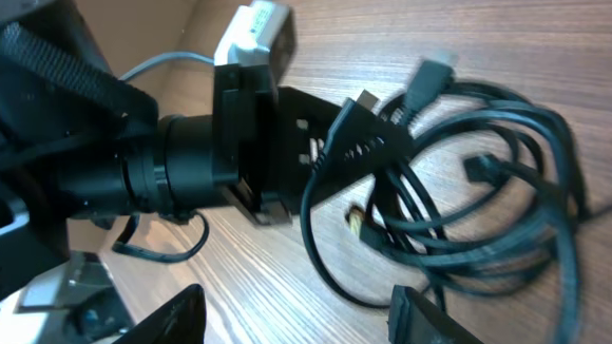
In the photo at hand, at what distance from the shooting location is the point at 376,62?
1.430ft

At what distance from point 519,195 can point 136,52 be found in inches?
32.00

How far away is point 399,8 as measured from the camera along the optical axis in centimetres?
43.4

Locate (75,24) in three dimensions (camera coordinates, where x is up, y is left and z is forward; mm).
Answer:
(64, 101, 148)

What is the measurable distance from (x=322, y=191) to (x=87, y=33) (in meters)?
0.135

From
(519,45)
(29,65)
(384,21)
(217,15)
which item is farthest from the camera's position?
(217,15)

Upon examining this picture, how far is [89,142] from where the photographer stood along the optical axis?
0.556 ft

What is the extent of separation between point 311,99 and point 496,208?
21.6cm

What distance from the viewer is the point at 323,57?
0.501m

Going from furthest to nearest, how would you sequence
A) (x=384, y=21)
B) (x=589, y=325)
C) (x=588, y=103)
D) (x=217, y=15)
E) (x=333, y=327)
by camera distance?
(x=217, y=15) → (x=384, y=21) → (x=333, y=327) → (x=588, y=103) → (x=589, y=325)

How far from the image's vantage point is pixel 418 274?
1.105 feet

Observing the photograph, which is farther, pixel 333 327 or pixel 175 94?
pixel 175 94

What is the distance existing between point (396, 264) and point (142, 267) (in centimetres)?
55.4

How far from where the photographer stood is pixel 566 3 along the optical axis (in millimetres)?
313

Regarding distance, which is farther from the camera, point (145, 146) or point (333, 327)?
point (333, 327)

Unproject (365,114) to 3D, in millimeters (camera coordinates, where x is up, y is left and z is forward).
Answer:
(31, -32, 186)

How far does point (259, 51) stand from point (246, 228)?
1.167 feet

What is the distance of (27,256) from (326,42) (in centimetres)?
44.3

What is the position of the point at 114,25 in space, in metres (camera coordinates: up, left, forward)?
(0.318, 0.417, 0.739)

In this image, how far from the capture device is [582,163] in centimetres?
27.5

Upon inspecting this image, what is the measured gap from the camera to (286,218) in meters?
0.198

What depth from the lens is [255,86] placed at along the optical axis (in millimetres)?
170

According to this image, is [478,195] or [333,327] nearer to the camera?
[478,195]
